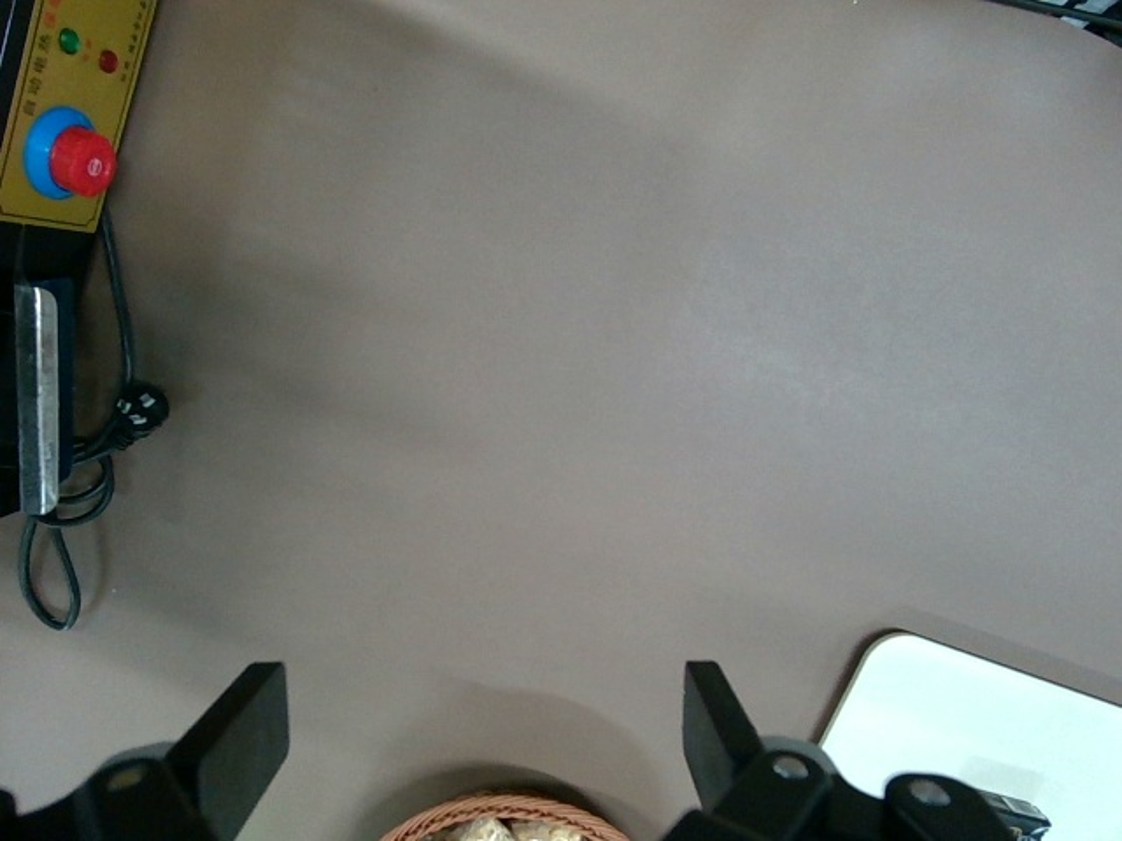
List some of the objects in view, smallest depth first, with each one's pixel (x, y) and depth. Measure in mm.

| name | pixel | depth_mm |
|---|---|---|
| yellow control box | [85, 56] | 427 |
| brown wicker basket | [484, 805] | 529 |

